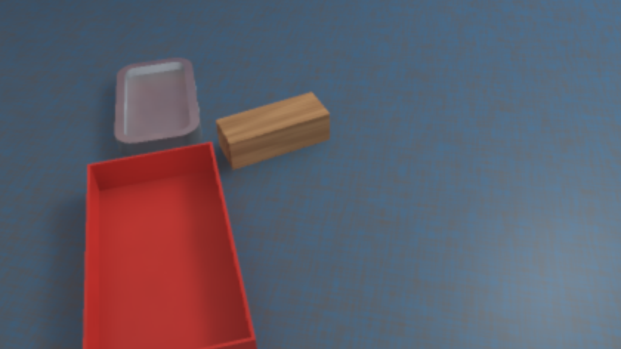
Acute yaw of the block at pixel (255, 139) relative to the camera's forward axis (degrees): 66°
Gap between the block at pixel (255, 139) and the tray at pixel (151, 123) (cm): 1.7 cm
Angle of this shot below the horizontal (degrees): 43°
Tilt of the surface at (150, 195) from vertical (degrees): 90°
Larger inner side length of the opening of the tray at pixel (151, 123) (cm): 10.1 cm
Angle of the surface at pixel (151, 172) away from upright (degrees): 1°
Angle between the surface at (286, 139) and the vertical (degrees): 0°
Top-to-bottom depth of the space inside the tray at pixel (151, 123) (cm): 0.8 cm
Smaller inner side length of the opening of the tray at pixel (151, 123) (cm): 5.2 cm
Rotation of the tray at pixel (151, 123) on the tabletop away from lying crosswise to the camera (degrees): 77°
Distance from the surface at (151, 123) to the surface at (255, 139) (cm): 9.9 cm
